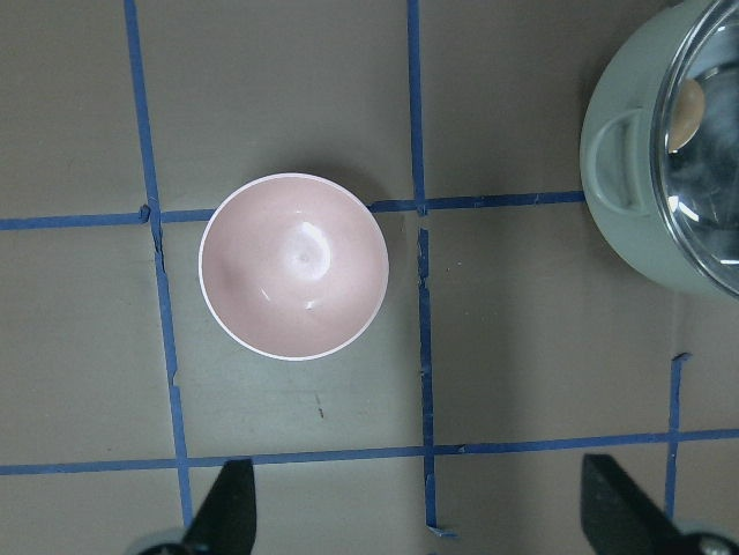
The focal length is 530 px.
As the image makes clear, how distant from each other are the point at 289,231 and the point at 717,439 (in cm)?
46.0

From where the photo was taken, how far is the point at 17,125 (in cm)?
46.3

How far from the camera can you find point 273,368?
502 mm

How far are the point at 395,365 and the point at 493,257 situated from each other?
136 mm

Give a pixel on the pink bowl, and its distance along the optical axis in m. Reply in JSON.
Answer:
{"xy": [293, 268], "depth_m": 0.481}

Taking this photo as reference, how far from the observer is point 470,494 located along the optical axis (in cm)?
52.6

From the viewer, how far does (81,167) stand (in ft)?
1.540

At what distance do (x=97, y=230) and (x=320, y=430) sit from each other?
0.901ft

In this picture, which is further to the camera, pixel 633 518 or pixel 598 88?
pixel 598 88

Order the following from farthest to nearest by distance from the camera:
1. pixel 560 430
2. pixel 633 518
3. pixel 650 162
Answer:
pixel 560 430, pixel 650 162, pixel 633 518

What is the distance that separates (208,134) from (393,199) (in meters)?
0.171

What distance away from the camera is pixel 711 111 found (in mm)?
434

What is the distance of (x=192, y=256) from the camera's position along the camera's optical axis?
48.4cm

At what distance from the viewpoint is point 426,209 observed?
48.1 cm

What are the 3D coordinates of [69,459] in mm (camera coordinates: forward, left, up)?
(514, 294, -177)

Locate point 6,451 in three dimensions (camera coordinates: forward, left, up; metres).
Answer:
(0.512, 0.355, -0.169)

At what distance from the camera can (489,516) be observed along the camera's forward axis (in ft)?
1.738

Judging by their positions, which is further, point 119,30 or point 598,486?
point 119,30
